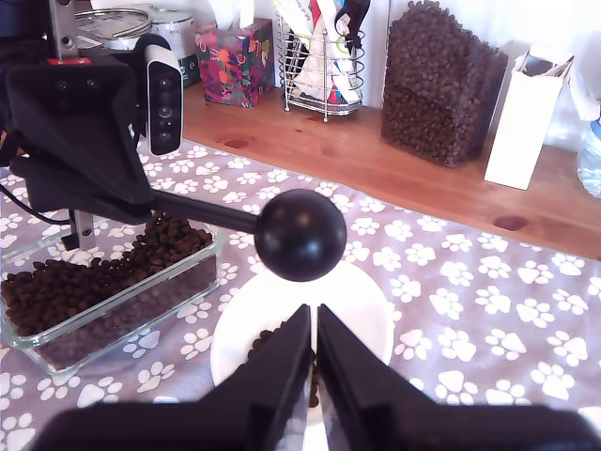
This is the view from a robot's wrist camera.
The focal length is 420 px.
How far away from the viewer does pixel [457, 48] sit? 52.5 cm
When you look at this picture and think about how far things are from the camera, which would you say is nearer, pixel [99, 63] or pixel [250, 94]? pixel [99, 63]
Which of pixel [400, 47] or pixel [300, 139] is the shorter distance from the camera? pixel [400, 47]
Looking at this photo, what's the depth of pixel [287, 114]? 74.8 cm
Estimate the true distance between pixel [287, 114] and pixel [457, 48]. 31.3 cm
In this picture, how far from the camera is pixel [491, 253]? 46.0 cm
Distance, pixel [491, 253] to pixel [400, 47]? 29.8 cm
